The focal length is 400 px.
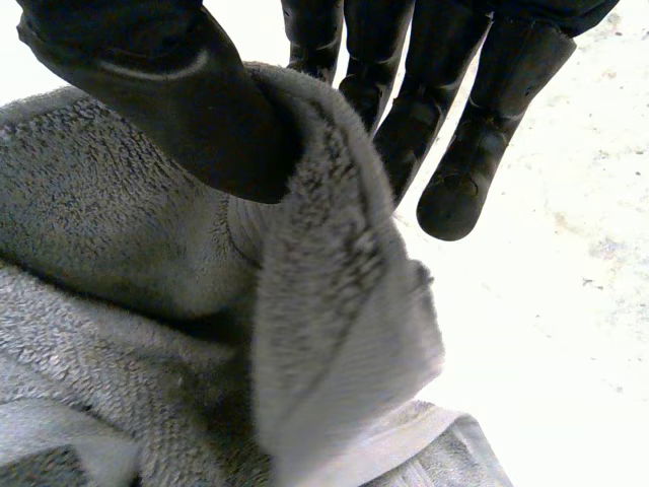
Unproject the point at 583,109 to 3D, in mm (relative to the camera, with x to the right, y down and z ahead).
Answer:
(370, -185, 558)

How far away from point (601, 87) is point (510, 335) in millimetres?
367

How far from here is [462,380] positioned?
45.3 centimetres

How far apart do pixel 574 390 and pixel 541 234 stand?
0.22m

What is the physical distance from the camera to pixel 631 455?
0.46m

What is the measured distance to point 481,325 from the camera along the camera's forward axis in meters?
0.56

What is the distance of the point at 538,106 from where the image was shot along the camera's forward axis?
583 mm

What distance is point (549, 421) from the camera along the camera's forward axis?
45.0cm

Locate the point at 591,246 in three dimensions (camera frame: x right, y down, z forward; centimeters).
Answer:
(39.6, 0.9, 57.8)

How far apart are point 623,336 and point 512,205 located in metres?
0.24

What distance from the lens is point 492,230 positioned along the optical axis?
0.64 meters

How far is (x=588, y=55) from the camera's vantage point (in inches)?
21.49

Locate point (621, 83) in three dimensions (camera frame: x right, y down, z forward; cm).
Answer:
(40.5, -21.1, 53.3)

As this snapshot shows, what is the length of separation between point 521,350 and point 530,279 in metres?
0.12

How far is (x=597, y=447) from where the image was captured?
1.460ft

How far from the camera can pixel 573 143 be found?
570 millimetres

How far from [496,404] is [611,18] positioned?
1.713 feet

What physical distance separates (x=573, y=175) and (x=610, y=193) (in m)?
0.05
